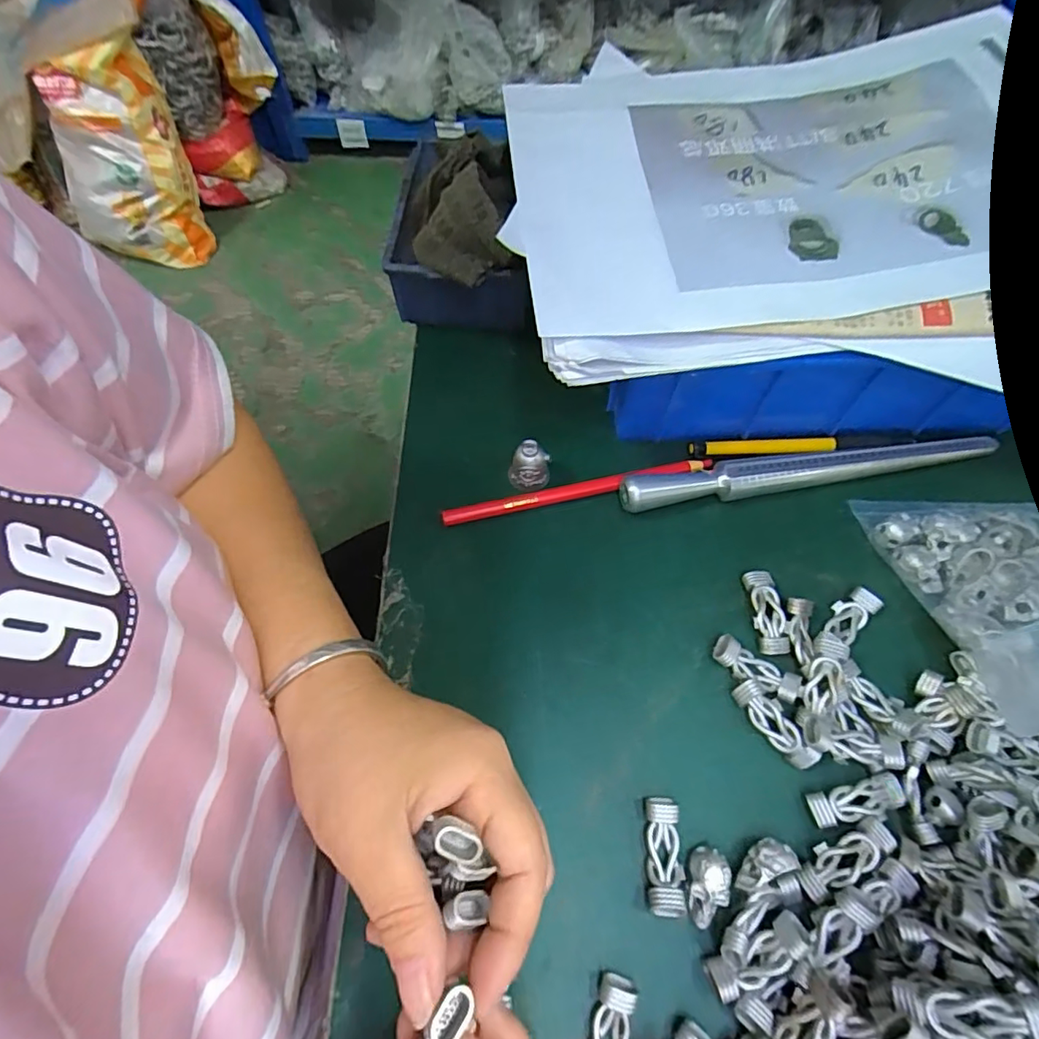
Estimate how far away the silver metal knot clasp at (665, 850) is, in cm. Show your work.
Edge pixels: (660, 797), (667, 918)
Real size across the line of sight: about 5.5 cm
Size in pixels = sqrt((667 - 660)^2 + (918 - 797)^2) = 121 px
Focal length: about 550 px
Depth = focal length * real size / size in pixels = 550 * 5.5 / 121 = 25.0 cm
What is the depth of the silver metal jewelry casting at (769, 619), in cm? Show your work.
Edge pixels: (757, 570), (779, 656)
Real size across the line of sight: about 4.8 cm
Size in pixels = sqrt((779 - 757)^2 + (656 - 570)^2) = 89 px
Depth = focal length * real size / size in pixels = 550 * 4.8 / 89 = 29.7 cm
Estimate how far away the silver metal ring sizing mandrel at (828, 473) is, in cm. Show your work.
Edge pixels: (620, 494), (997, 446)
Real size across the line of sight: about 23.1 cm
Size in pixels = sqrt((997 - 620)^2 + (494 - 446)^2) = 380 px
Depth = focal length * real size / size in pixels = 550 * 23.1 / 380 = 33.4 cm
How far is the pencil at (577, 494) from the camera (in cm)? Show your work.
Edge pixels: (441, 520), (711, 463)
Real size across the line of sight: about 16.8 cm
Size in pixels = sqrt((711 - 441)^2 + (520 - 463)^2) = 276 px
Depth = focal length * real size / size in pixels = 550 * 16.8 / 276 = 33.5 cm
